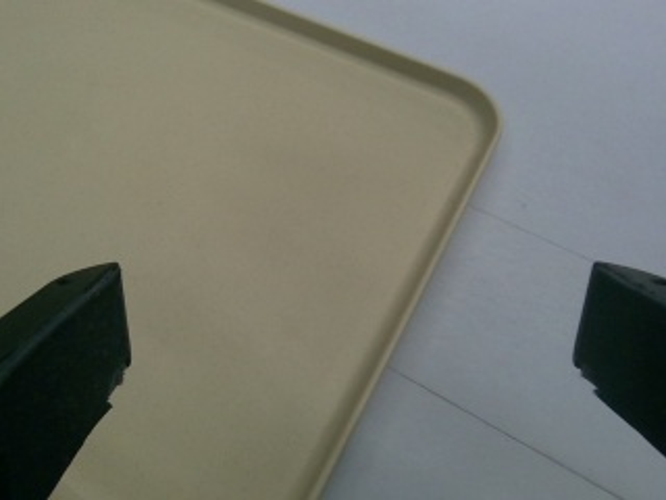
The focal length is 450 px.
| extra camera distance the spot at pixel (279,165) compared to the spot at pixel (202,321) | 41 mm |
| extra camera distance the spot at pixel (477,117) compared to the spot at pixel (498,446) | 73 mm |
| extra camera distance the spot at pixel (1,144) compared to the spot at pixel (562,394) | 35 mm |
| the spot at pixel (55,248) observed depth | 208 mm |
| Euclidean distance the spot at pixel (562,394) to the spot at pixel (55,248) | 239 mm |
| range the spot at pixel (1,144) to the spot at pixel (498,446) | 286 mm |
| distance the spot at pixel (477,117) to the spot at pixel (202,321) | 185 mm |
